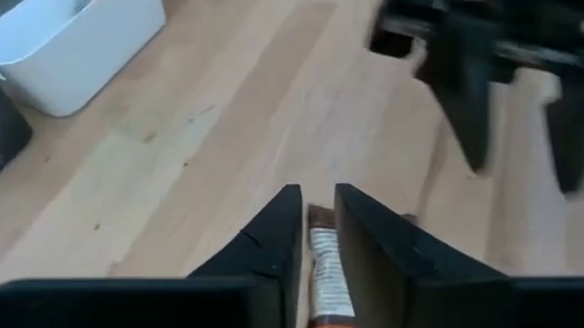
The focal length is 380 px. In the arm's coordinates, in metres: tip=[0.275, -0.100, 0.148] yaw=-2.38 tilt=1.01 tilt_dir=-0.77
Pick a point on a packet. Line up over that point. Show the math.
Packet: pixel (325, 272)
Going straight down, the gripper lands at: (314, 311)
Offset right in the picture ≈ 0.009 m
Offset up in the picture ≈ 0.024 m
Picture right, in the arm's axes = (cos(yaw), sin(yaw)) = (cos(-2.38), sin(-2.38)) = (-0.724, -0.690)
Picture up, in the arm's axes = (-sin(yaw), cos(yaw)) = (0.690, -0.724)
Move = offset right × picture right + offset up × picture up = 0.009 × (-0.724, -0.690) + 0.024 × (0.690, -0.724) = (0.010, -0.024) m
Target = tip + move = (0.275, -0.100) + (0.010, -0.024) = (0.285, -0.124) m
Length of the move = √(0.010² + (-0.024)²) = 0.026 m
Lined up before moving (within 0.02 m)? 0.026 ≥ 0.02, so no
